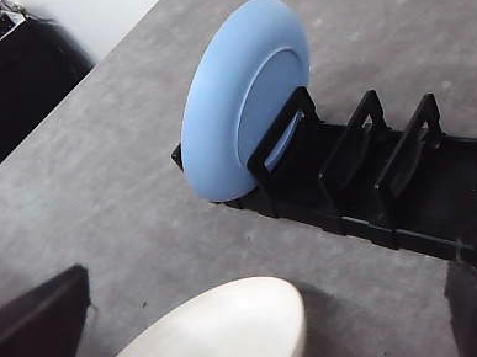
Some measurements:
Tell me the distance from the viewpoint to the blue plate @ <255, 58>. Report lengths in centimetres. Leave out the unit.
46

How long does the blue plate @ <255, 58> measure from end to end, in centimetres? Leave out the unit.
18

